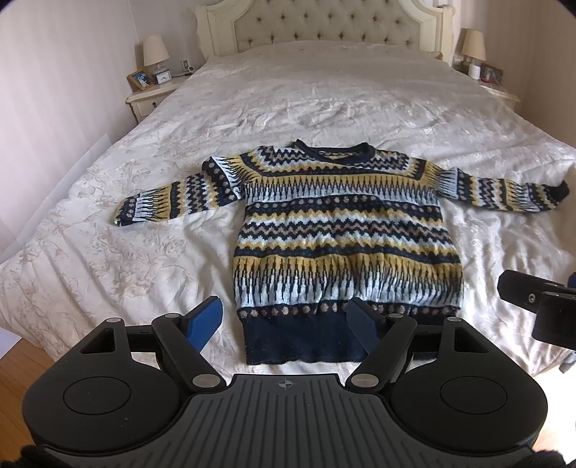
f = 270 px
**How far from the camera would you say the headboard at pixel (323, 25) is?**
About 136.7 cm

**So how far away from us is the surface at (488, 295) in this picture?**
About 35.2 cm

**Now find how far the surface at (367, 275) is from the bed at pixel (323, 90).**
About 87.1 cm

**Which of the sweater at pixel (346, 230) or the surface at (152, 310) is the shorter distance from the camera?**
The surface at (152, 310)

**Which sits in front relative to the camera, the bed at pixel (323, 90) or the surface at (115, 90)?**
The bed at pixel (323, 90)

**is the surface at (164, 244) closer than 30 cm to the camera
Answer yes or no.**
No

**Measure the headboard at pixel (323, 25) to the sweater at pixel (346, 230), straight line.**
About 170.8 cm

